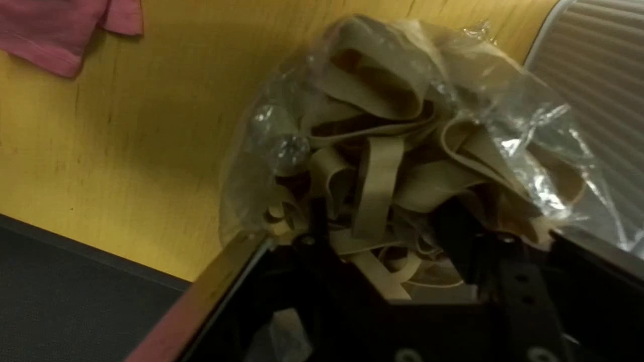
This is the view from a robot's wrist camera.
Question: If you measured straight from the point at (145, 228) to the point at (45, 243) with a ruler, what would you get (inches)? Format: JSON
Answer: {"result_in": 5.2}

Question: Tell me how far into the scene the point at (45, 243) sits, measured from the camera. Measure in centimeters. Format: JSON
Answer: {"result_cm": 41.5}

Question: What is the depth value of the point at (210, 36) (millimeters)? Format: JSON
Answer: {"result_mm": 288}

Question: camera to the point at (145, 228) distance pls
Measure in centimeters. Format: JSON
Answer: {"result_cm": 38.6}

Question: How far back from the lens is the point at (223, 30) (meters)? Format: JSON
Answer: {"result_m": 0.285}

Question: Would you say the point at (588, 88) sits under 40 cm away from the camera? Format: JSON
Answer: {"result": true}

